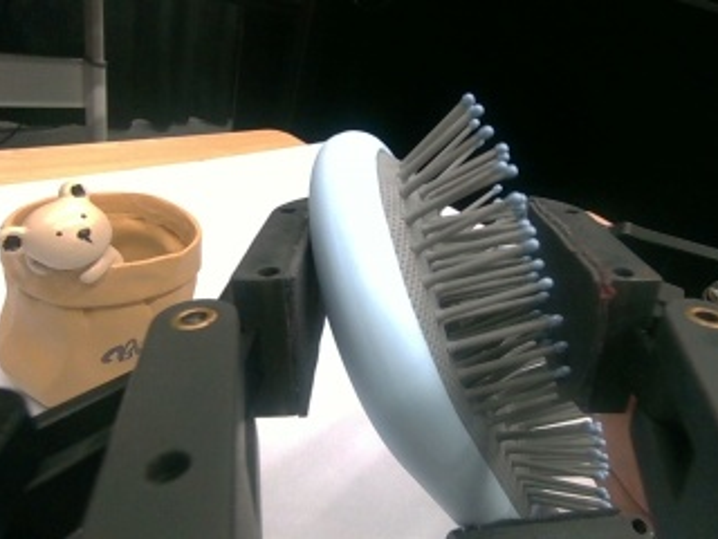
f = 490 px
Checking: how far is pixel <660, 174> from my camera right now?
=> 99.6 centimeters.
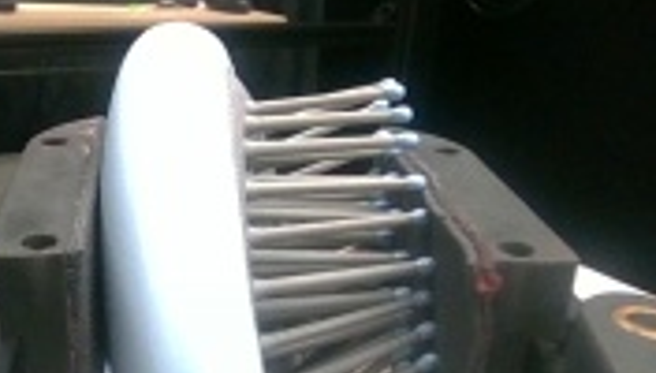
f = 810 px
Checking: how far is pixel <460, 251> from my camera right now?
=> 9.0 centimeters.
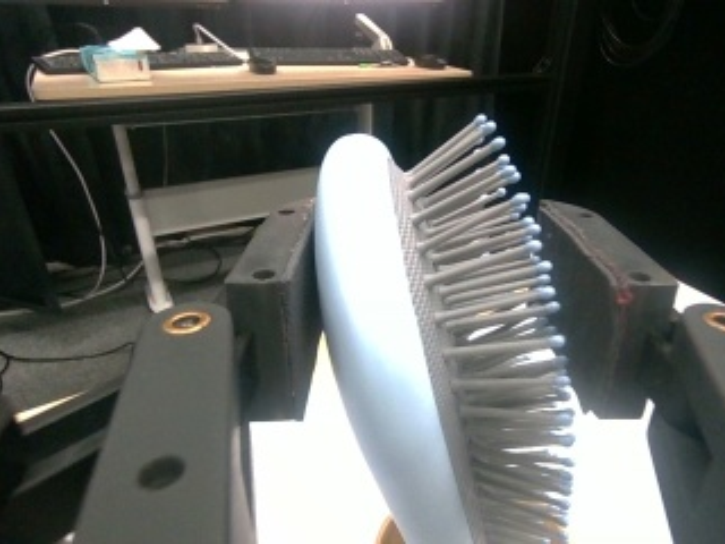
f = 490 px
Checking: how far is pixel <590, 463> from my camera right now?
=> 29.5 centimeters.
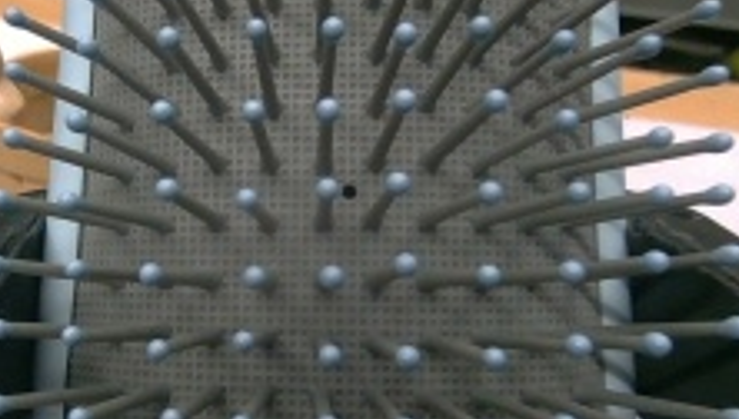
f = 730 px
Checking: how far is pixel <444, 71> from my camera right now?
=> 8.0 centimeters.
